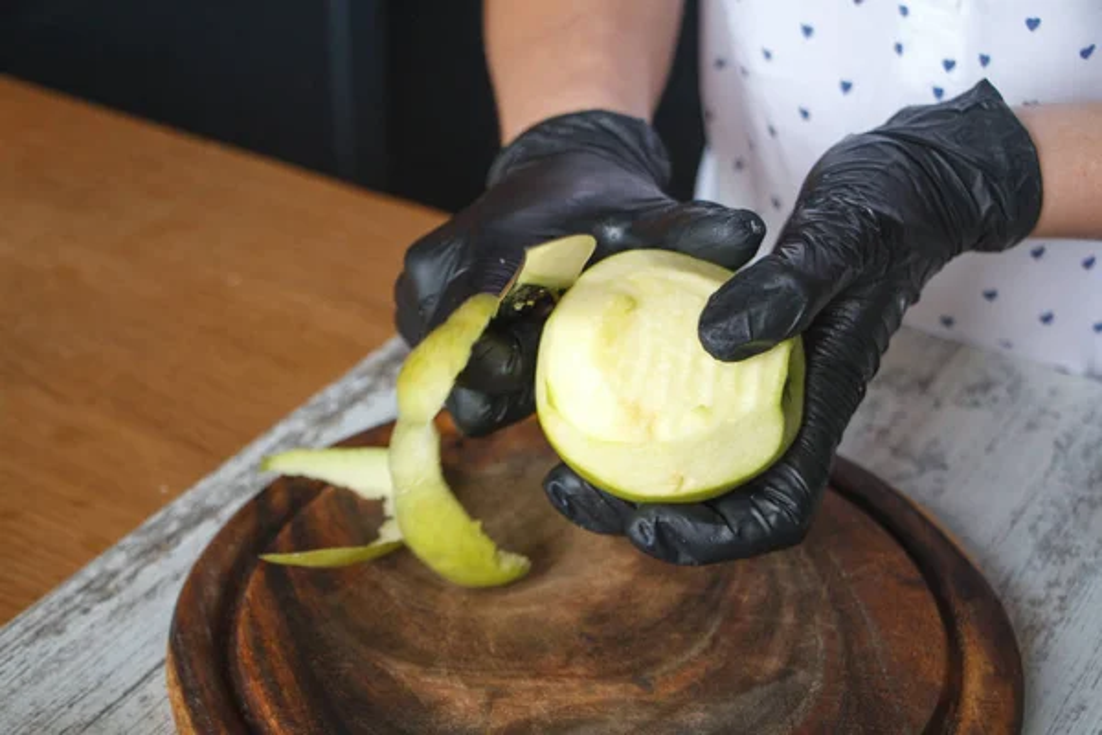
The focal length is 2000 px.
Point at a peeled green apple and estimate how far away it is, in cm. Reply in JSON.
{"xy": [660, 384], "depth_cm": 55.9}
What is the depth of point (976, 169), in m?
0.621
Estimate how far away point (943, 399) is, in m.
0.716
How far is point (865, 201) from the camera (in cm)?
59.5
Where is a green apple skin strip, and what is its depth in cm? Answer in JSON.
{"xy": [423, 440], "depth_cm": 57.2}
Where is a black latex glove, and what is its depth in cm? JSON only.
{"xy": [840, 304], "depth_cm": 60.7}
